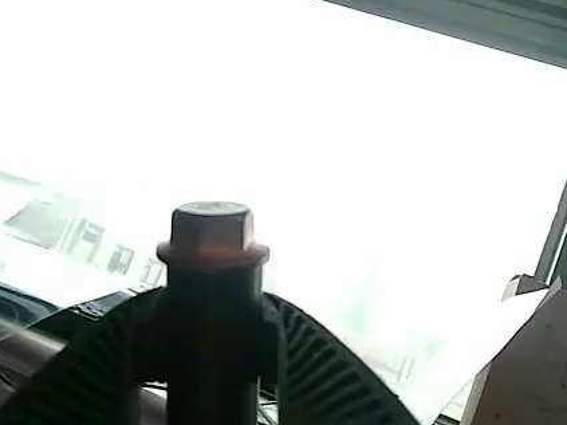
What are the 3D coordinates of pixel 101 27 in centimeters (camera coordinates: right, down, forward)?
(-27.6, -28.0, 89.9)

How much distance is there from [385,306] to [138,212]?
34.7cm

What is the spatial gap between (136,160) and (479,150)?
0.460m

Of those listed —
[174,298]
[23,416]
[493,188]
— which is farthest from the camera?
[493,188]

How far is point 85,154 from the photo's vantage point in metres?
0.854

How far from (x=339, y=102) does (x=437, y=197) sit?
0.597 feet

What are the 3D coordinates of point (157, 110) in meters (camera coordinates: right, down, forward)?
(-0.181, -0.147, 0.860)

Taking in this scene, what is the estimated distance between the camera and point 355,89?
839 mm

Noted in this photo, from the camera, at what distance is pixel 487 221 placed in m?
0.784

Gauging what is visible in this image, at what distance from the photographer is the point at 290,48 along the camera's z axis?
862 millimetres

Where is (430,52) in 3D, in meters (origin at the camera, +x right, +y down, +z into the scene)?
(0.198, -0.216, 0.840)

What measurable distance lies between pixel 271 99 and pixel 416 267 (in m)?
0.298

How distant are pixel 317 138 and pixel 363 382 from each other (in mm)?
736

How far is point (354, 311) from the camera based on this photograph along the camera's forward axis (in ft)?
2.484

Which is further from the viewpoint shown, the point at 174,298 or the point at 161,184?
the point at 161,184

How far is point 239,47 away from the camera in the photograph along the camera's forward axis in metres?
0.870

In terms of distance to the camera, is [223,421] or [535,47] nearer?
[223,421]

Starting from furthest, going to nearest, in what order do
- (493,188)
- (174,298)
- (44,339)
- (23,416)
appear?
(493,188) > (44,339) > (174,298) > (23,416)

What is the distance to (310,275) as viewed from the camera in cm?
77.5

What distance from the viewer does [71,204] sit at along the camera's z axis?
2.595 ft

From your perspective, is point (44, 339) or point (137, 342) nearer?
point (137, 342)

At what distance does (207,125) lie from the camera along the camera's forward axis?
848 mm

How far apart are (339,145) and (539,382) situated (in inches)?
16.16
